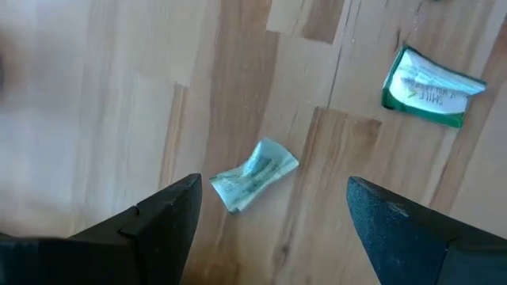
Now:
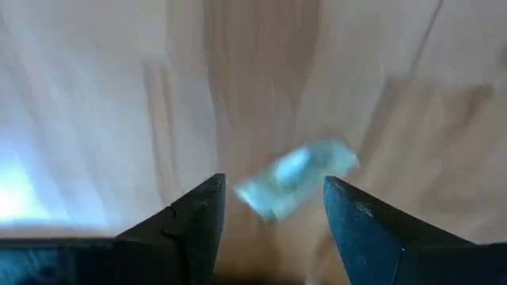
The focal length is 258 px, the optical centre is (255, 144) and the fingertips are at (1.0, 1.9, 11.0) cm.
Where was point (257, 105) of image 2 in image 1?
[236, 120]
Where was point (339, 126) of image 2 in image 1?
[287, 139]
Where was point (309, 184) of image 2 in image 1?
[266, 182]
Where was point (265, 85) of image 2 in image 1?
[242, 107]
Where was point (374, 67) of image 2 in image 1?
[305, 101]
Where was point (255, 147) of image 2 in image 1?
[231, 151]
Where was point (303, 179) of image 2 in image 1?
[262, 177]
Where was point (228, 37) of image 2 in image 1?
[225, 74]
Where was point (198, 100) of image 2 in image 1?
[201, 112]
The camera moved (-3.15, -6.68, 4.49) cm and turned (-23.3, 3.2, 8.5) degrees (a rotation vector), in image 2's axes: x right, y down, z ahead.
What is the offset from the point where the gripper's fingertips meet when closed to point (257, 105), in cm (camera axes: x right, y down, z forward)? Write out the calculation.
Match in image 1: (236, 120)
Lens distortion: small
Without the rotation = (236, 120) rotated by (23.3, -3.2, -8.5) degrees = (205, 8)
Shift in y = 8 - 105 = -97 px
Pixels from centre = 8 - 144 = -136 px
Depth = (focal length * move down - pixels from centre * move ahead) / shift = (258 * (-6.68) - (-136) * 4.49) / (-97) = (-1723.44 - (-610.64)) / (-97) = -1112.8 / (-97) = 11.5 cm
Right of the camera = (x - centre x) * depth / focal length = (257 - 255) * 11.5 / 258 = 0.1 cm
Down from the camera = (y - centre y) * depth / focal length = (105 - 144) * 11.5 / 258 = -1.7 cm
Offset = (right, down, depth) - fingertips = (0.1, -1.7, 11.5) - (1.0, 1.9, 11.0) = (-0.9, -3.6, 0.5) cm
Between the fingers? no
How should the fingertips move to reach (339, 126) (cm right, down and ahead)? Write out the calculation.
Match in image 1: (287, 139)
Lens distortion: small
Without the rotation = (287, 139) rotated by (23.3, -3.2, -8.5) degrees = (265, 23)
Shift in y = 23 - 126 = -103 px
Pixels from centre = 23 - 144 = -121 px
Depth = (focal length * move down - pixels from centre * move ahead) / shift = (258 * (-6.68) - (-121) * 4.49) / (-103) = (-1723.44 - (-543.29)) / (-103) = -1180.15 / (-103) = 11.5 cm
Right of the camera = (x - centre x) * depth / focal length = (339 - 255) * 11.5 / 258 = 3.7 cm
Down from the camera = (y - centre y) * depth / focal length = (126 - 144) * 11.5 / 258 = -0.8 cm
Offset = (right, down, depth) - fingertips = (3.7, -0.8, 11.5) - (1.0, 1.9, 11.0) = (2.7, -2.7, 0.5) cm
Between the fingers? no
